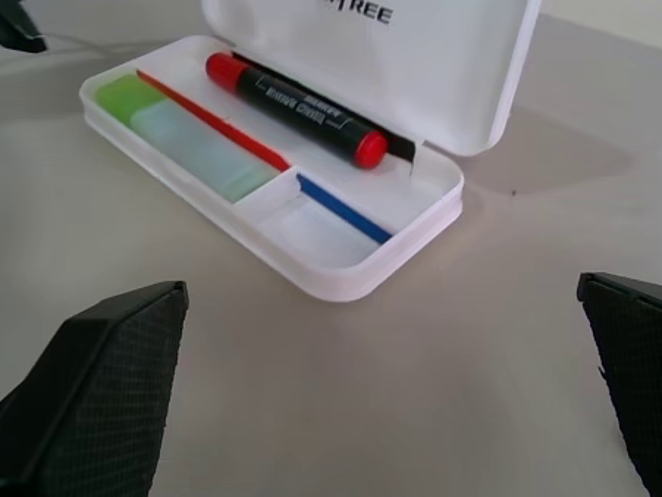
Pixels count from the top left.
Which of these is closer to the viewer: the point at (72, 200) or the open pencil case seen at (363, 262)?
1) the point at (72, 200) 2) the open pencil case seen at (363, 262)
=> 2
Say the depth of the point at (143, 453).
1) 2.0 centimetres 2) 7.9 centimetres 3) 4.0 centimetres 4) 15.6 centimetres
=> 2
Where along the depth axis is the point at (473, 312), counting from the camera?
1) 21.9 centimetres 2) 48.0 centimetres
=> 1
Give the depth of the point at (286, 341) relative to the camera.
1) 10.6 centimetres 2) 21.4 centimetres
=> 2
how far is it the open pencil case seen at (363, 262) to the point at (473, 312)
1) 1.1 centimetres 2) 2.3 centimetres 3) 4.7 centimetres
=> 3
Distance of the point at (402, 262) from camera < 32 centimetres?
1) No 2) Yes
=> 2
